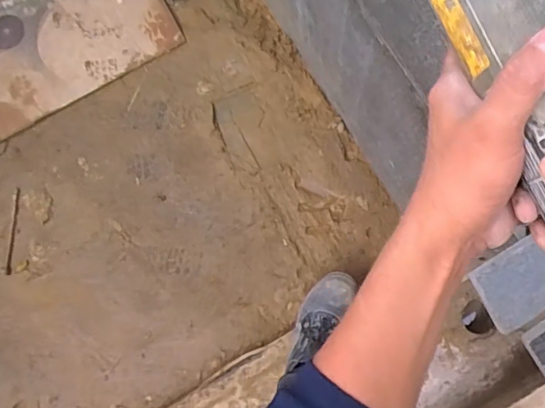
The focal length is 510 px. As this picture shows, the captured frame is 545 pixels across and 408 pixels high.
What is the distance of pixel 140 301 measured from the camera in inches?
51.30

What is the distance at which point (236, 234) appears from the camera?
4.328 ft

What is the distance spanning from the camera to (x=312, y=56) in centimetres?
121.2

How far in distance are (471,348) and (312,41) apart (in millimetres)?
929

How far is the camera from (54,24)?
1.438 m

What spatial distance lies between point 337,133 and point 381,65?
52.2 centimetres

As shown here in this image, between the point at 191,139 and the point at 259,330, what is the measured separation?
0.520 m

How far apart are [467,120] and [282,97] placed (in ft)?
3.609

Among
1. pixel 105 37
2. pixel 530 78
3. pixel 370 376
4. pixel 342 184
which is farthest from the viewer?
pixel 105 37

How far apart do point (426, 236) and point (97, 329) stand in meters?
1.195

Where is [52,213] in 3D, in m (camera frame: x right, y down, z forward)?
(-0.578, 0.024, 1.389)

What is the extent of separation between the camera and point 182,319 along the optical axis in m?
1.315

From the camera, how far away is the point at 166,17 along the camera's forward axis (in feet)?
4.623

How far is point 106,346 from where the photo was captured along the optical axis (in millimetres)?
1310

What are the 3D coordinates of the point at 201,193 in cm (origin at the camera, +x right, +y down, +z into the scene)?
(-18.4, -2.7, 134.3)

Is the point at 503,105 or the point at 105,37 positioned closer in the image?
the point at 503,105

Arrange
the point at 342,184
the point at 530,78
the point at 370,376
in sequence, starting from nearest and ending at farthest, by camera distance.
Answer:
the point at 530,78 → the point at 370,376 → the point at 342,184

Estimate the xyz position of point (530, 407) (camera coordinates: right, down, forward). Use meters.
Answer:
(0.599, 0.472, 1.181)

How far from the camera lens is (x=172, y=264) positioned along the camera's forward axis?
132.3 cm

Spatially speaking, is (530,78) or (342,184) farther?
(342,184)

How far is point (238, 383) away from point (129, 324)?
0.313 metres

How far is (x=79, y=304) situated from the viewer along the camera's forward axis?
1316 mm

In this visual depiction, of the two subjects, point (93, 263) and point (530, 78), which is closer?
point (530, 78)
